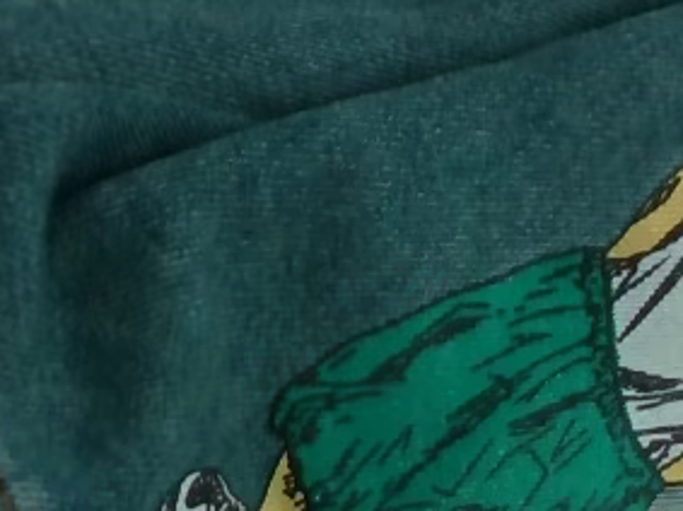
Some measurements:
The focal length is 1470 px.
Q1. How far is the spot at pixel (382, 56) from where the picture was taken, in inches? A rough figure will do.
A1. 8

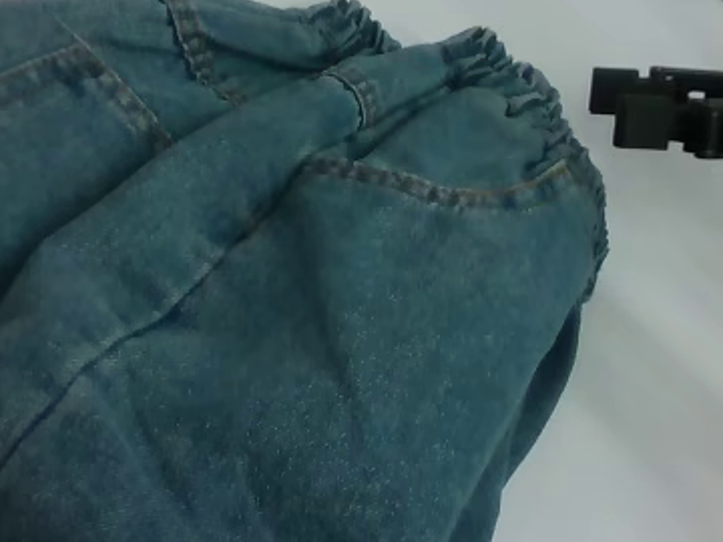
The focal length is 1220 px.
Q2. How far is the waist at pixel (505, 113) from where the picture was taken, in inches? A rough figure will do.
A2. 16

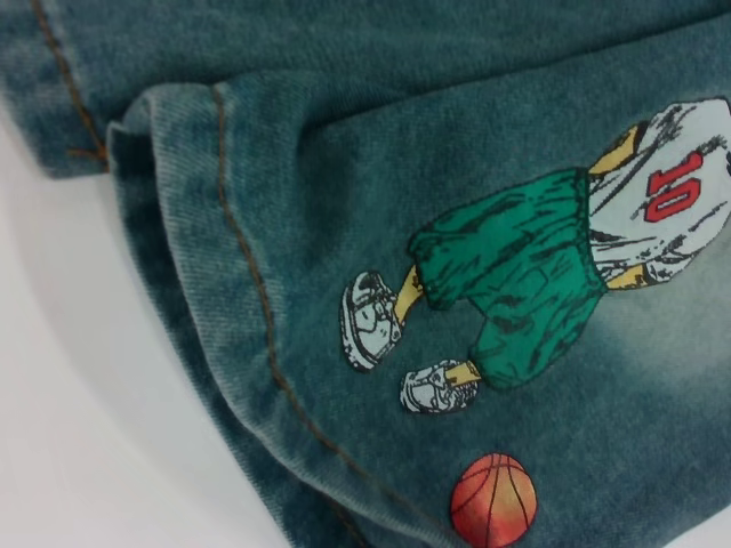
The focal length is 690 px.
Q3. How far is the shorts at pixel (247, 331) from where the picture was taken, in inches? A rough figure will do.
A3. 6

